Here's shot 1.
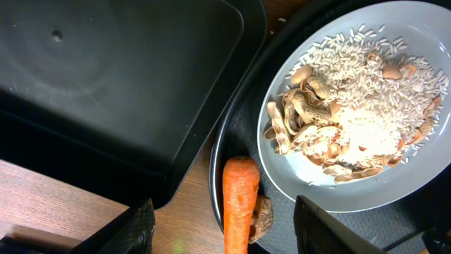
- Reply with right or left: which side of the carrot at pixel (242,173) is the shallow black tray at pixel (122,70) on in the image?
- Left.
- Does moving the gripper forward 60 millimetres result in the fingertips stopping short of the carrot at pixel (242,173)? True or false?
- True.
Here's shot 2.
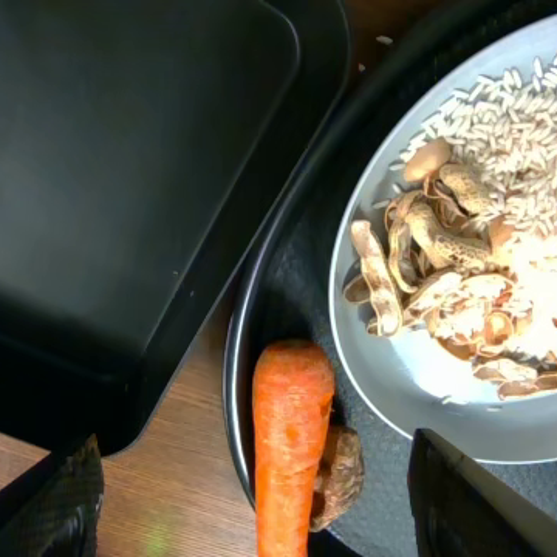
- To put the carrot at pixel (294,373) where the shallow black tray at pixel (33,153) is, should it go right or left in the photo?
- Left.
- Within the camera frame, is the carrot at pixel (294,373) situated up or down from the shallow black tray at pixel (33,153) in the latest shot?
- Down.
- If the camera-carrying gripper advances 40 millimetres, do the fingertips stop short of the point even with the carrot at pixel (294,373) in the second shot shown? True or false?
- True.
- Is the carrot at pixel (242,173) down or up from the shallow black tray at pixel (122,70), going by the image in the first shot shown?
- Down.
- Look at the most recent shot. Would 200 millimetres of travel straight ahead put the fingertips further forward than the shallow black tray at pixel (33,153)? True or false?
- True.
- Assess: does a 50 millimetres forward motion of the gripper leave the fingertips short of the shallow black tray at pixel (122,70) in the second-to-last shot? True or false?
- True.
